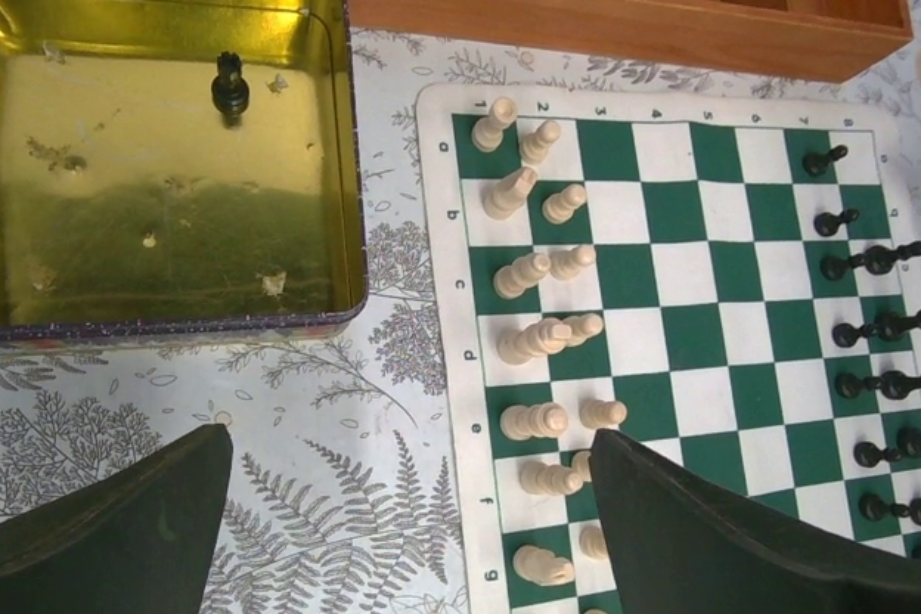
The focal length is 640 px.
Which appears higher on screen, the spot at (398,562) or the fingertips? The fingertips.
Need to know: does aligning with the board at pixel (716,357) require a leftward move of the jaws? No.
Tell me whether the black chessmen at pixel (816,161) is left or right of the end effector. right
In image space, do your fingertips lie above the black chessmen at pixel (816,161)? No.
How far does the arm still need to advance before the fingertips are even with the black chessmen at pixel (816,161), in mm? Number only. 269
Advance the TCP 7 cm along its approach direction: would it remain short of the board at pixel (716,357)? Yes.
